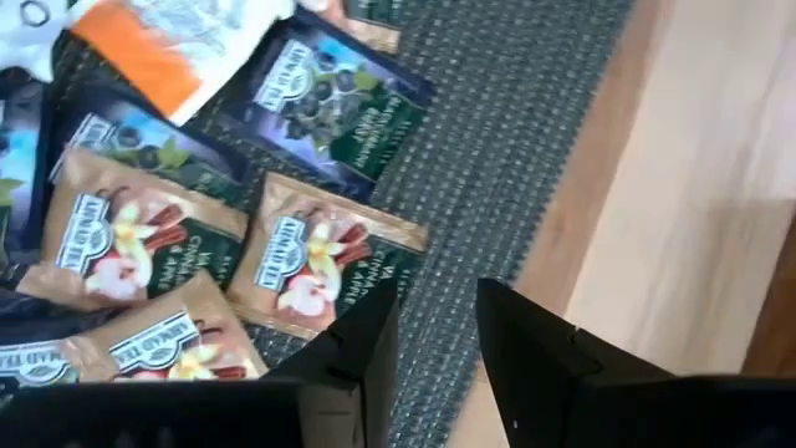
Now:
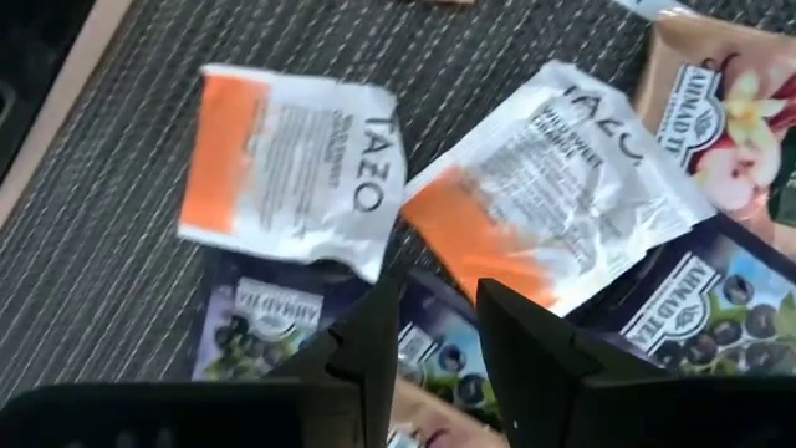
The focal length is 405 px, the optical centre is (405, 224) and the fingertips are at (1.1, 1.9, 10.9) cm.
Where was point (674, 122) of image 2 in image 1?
out of view
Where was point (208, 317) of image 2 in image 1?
out of view
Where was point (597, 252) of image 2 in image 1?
[228, 42]
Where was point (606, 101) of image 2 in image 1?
out of view
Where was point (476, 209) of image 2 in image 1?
[130, 18]
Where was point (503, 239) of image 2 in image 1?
[155, 39]
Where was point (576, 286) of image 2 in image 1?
[217, 68]
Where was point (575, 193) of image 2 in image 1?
[207, 4]
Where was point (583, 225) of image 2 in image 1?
[217, 26]
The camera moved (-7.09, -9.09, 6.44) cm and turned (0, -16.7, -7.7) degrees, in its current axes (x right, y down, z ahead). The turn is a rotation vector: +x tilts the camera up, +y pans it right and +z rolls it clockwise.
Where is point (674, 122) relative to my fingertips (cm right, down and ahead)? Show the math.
Match in image 1: out of view, so can't triangulate
Depth ≈ 12.9 cm
Right of the camera = (x - centre x) × depth / focal length = (674 - 405) × 12.9 / 405 = 8.6 cm
Down from the camera = (y - centre y) × depth / focal length = (122 - 224) × 12.9 / 405 = -3.2 cm
From the fingertips = (right, down, depth) - fingertips = (8.6, -3.2, 12.9) - (1.1, 1.9, 10.9) = (7.5, -5.1, 2.0) cm
Would the fingertips close on that exact spot? no
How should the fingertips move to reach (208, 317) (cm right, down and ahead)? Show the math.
Match in image 1: out of view, so can't triangulate
Depth ≈ 15.5 cm
Right of the camera = (x - centre x) × depth / focal length = (208 - 405) × 15.5 / 405 = -7.5 cm
Down from the camera = (y - centre y) × depth / focal length = (317 - 224) × 15.5 / 405 = 3.6 cm
From the fingertips = (right, down, depth) - fingertips = (-7.5, 3.6, 15.5) - (1.1, 1.9, 10.9) = (-8.6, 1.7, 4.6) cm
Would the fingertips close on that exact spot? no
